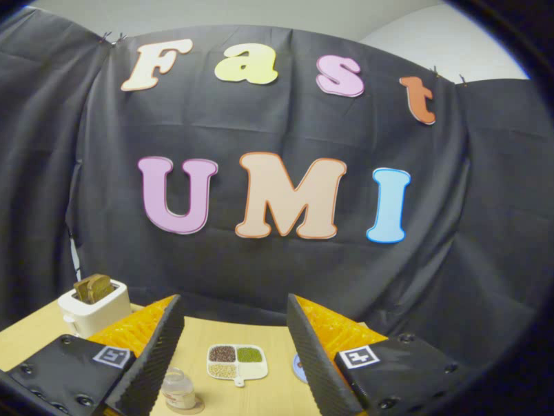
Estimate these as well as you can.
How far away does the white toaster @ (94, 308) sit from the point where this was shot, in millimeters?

356mm

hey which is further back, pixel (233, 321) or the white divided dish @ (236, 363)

pixel (233, 321)

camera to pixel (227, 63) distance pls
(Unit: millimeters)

694mm

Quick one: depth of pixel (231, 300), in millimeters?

782mm

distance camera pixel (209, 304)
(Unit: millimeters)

783mm

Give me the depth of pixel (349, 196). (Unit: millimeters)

757mm

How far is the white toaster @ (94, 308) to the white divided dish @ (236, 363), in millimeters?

394mm

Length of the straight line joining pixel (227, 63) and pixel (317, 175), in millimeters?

609mm

